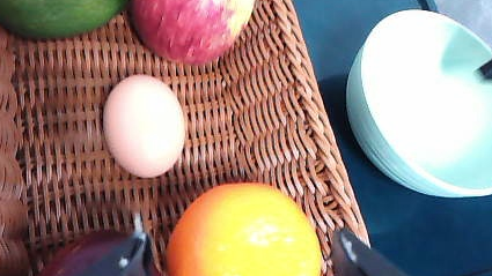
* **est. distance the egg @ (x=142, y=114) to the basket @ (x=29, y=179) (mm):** 69
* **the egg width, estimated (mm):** 42
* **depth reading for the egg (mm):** 279
